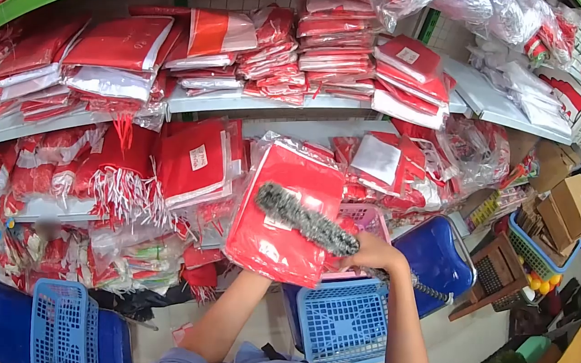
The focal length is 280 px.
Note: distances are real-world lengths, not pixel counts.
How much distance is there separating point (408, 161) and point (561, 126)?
877 millimetres

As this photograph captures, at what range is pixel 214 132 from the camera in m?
0.836

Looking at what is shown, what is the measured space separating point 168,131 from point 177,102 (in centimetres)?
39.2

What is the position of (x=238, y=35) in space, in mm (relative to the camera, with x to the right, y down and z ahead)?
(-107, -283, 488)

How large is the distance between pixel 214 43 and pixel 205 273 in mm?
1080

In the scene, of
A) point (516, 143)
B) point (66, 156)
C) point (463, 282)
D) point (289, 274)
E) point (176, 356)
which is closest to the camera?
point (176, 356)

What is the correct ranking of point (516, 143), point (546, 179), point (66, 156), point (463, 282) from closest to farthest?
point (66, 156) < point (463, 282) < point (516, 143) < point (546, 179)

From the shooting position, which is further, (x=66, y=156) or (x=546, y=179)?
(x=546, y=179)

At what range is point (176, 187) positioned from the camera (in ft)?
2.514

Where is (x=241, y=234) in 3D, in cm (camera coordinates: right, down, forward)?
(-8.4, 8.9, 46.2)

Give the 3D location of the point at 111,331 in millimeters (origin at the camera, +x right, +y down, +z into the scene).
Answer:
(-720, 593, 817)

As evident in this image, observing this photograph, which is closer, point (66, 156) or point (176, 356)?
point (176, 356)

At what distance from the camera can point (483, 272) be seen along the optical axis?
1215 mm

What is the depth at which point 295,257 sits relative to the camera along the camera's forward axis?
466 millimetres

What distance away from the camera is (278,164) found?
53.7cm

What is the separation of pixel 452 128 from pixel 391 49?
69.8 centimetres

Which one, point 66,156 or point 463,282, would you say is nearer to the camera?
point 66,156

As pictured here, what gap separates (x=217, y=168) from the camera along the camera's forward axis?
0.782 meters

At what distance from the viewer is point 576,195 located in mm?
698

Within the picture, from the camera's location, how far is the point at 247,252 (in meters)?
0.451

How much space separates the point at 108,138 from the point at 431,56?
105.4 cm

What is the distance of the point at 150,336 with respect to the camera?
1.159m

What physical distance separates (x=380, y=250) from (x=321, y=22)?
44.2 cm
